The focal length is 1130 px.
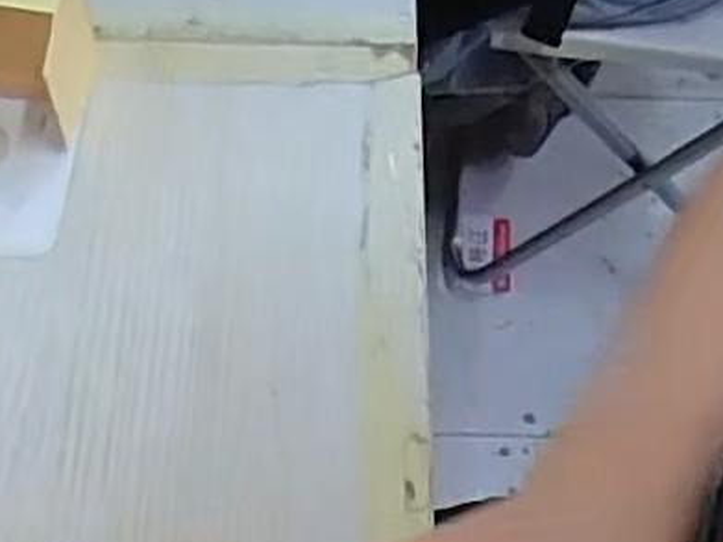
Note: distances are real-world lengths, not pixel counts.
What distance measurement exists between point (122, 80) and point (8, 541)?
198 millimetres

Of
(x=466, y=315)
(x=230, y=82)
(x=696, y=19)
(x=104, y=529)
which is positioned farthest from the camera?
(x=466, y=315)

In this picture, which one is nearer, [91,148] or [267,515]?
[267,515]

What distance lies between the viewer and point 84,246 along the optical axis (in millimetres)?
452

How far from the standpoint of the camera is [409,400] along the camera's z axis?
1.395 feet

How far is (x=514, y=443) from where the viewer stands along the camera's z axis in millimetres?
1198

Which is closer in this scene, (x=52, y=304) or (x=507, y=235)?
(x=52, y=304)

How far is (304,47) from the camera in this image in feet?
1.662

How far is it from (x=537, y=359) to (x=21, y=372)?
88.4 centimetres

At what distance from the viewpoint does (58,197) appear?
457mm

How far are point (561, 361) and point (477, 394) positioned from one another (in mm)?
101

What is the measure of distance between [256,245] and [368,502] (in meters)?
0.114

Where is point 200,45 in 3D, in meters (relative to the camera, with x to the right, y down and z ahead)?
(-0.073, -0.103, 0.505)

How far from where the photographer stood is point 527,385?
124.1 centimetres

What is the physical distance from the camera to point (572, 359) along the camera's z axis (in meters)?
1.251

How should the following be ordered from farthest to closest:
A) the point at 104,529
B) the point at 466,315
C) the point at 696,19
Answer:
the point at 466,315
the point at 696,19
the point at 104,529

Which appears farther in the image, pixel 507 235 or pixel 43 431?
pixel 507 235

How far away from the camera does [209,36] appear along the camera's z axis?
508 mm

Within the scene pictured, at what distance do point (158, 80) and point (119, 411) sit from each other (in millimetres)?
153

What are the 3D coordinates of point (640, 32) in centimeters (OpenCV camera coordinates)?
(22.9, -19.6, 91.2)

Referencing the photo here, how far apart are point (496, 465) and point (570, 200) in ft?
1.064

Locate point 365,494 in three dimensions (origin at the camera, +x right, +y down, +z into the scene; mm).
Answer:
(1, 78, 409)

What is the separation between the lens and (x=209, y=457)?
0.415 metres
